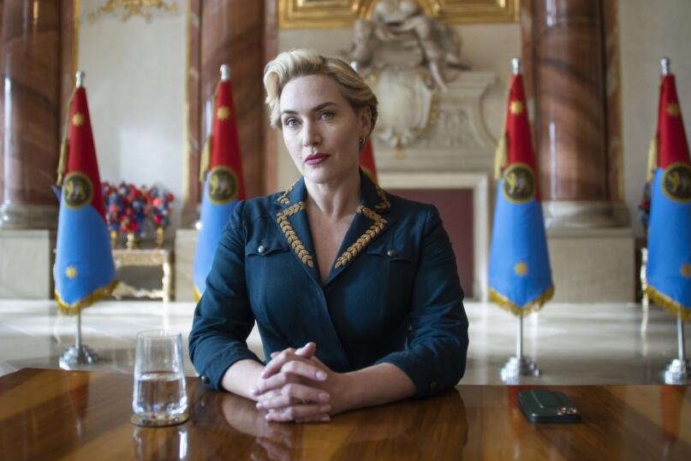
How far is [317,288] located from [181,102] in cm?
802

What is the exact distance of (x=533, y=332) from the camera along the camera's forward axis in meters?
6.27

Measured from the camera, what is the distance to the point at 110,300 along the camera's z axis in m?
8.65

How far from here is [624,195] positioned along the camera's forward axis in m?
8.79

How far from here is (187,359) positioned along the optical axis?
16.8ft

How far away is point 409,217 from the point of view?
1689mm

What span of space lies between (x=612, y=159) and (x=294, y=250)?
26.0 feet

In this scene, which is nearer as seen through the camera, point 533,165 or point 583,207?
point 533,165

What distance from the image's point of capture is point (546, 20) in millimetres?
8465

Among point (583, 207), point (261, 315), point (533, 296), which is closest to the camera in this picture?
point (261, 315)

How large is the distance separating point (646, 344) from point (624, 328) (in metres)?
0.75

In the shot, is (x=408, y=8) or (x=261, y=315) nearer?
(x=261, y=315)

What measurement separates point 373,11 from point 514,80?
15.0 ft

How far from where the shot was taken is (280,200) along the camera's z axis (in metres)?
1.76

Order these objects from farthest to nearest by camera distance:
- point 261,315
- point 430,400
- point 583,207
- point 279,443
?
1. point 583,207
2. point 261,315
3. point 430,400
4. point 279,443

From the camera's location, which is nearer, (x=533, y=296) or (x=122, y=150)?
(x=533, y=296)

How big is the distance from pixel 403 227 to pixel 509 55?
782 cm

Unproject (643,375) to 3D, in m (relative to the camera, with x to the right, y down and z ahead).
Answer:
(1.88, 0.91, 4.55)

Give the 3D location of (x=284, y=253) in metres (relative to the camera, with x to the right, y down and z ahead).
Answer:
(-0.14, 0.05, 1.65)

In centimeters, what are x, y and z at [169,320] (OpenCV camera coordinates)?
(-174, 88, 698)

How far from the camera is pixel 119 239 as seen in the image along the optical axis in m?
8.84

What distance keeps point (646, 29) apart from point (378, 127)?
138 inches

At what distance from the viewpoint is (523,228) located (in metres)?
4.79
